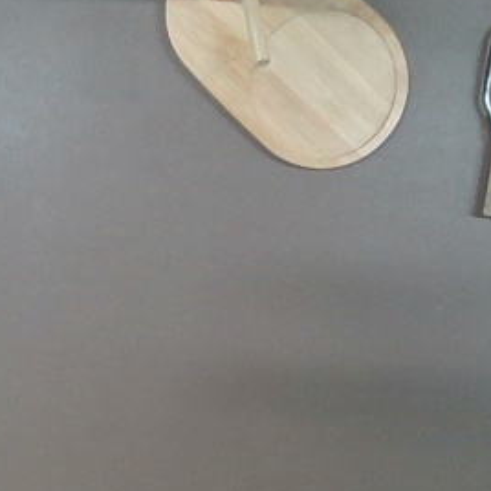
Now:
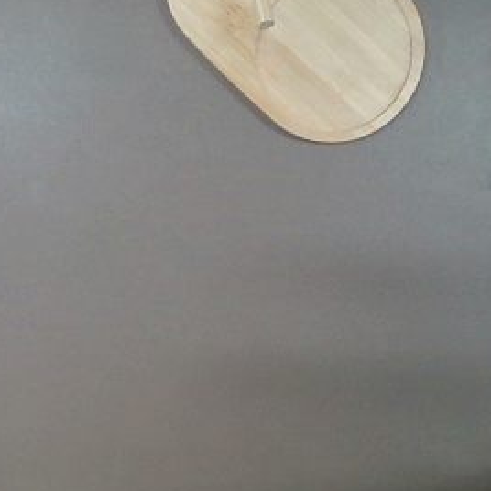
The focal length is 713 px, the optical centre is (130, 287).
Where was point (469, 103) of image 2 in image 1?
[449, 134]
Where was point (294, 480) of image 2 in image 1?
[279, 488]
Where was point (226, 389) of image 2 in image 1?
[216, 400]
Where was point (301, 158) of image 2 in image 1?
[291, 182]
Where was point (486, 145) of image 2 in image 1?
[464, 174]
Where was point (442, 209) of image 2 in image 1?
[422, 233]
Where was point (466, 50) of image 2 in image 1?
[446, 85]
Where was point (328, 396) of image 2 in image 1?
[313, 408]
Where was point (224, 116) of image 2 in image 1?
[219, 141]
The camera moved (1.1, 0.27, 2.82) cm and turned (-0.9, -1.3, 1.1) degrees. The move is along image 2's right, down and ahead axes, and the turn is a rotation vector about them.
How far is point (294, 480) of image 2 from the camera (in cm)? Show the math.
Same point in image 1: (279, 488)
Lens distortion: small
With the camera's turn undone = (279, 488) rotated by (0.9, 1.3, -1.1) degrees = (299, 474)
Parallax in y = 474 - 480 = -6 px, too small to triangulate
Depth ~ 61.0 cm
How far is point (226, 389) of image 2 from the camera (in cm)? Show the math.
Same point in image 1: (216, 400)
Lens distortion: small
With the camera's turn undone = (216, 400) rotated by (0.9, 1.3, -1.1) degrees = (234, 387)
Parallax in x = 234 - 226 = 8 px, too small to triangulate
Depth ~ 59.9 cm
